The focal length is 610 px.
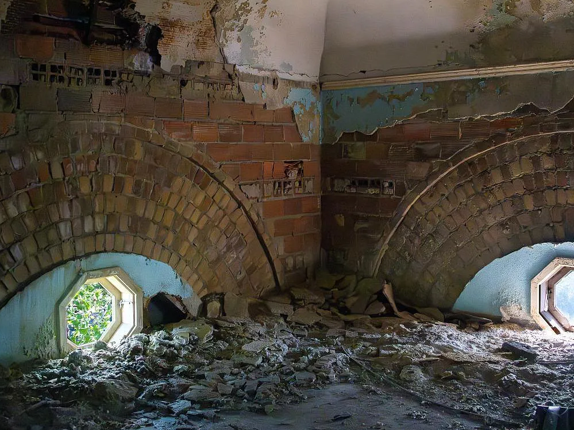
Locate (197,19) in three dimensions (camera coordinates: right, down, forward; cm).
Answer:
(-62, -135, 419)

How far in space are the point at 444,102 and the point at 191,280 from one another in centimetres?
241

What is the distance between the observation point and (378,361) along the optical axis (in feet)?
12.9

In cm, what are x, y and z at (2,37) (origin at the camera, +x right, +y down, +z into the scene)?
(-157, -98, 341)

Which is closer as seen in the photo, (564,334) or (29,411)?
(29,411)

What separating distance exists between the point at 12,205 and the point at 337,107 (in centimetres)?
289

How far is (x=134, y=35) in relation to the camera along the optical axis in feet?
13.1

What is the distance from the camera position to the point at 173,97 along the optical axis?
428cm

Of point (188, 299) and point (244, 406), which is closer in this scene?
point (244, 406)

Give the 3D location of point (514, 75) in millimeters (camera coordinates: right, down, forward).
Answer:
(1685, -1034, 4416)

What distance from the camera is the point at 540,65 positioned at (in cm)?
424

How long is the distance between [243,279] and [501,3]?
2846 millimetres

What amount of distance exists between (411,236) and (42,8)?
3.21 m

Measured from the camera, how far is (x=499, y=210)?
15.1 ft

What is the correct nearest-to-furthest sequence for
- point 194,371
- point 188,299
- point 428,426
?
point 428,426
point 194,371
point 188,299

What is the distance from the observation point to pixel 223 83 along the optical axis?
4.61 meters

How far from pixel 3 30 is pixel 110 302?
1.84m

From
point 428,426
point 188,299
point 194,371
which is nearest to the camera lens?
point 428,426

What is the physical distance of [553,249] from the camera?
4.71m

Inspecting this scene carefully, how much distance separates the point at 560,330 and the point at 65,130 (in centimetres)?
390

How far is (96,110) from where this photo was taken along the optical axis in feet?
12.7

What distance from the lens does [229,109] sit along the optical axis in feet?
15.3

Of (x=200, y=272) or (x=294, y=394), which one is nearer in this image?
(x=294, y=394)
